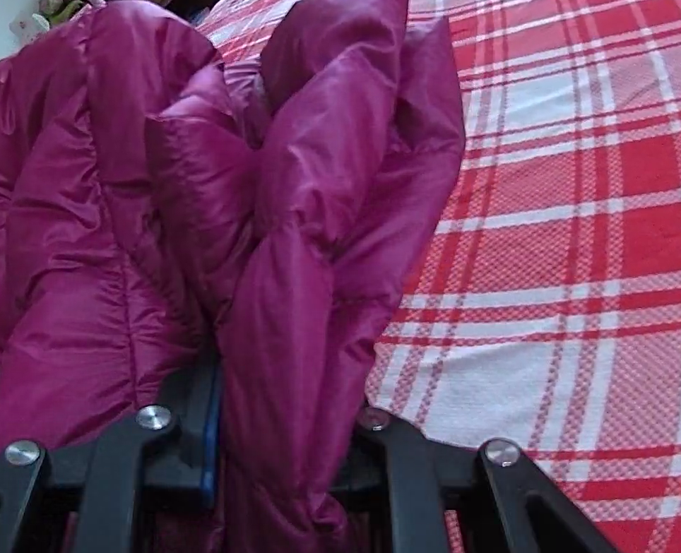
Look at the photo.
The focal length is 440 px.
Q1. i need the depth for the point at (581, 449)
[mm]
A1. Somewhere near 121 millimeters.

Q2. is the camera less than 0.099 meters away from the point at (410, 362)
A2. no

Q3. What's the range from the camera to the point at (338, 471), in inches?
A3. Close to 3.1 inches.

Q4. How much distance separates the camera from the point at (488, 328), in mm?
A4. 164 millimeters.

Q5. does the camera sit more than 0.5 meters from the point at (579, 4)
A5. no

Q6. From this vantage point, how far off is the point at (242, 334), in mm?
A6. Roughly 88 millimeters from the viewpoint.

